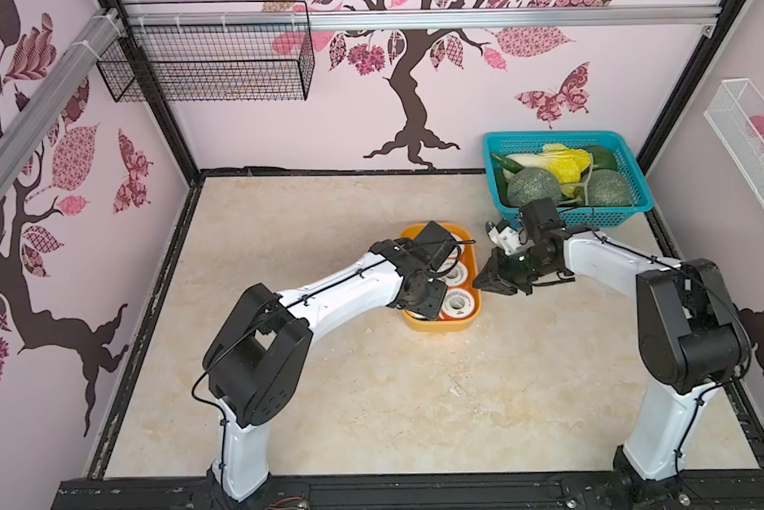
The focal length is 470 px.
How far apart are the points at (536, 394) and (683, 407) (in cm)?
34.3
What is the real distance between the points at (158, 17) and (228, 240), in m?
0.493
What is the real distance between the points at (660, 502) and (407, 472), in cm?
38.1
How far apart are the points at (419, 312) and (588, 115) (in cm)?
68.9
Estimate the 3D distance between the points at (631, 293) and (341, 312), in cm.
36.3
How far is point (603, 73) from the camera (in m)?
1.070
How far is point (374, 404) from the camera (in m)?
0.864
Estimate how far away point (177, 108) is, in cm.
114.8
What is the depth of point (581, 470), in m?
0.785
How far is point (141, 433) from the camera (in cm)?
83.7
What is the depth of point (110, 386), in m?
0.919
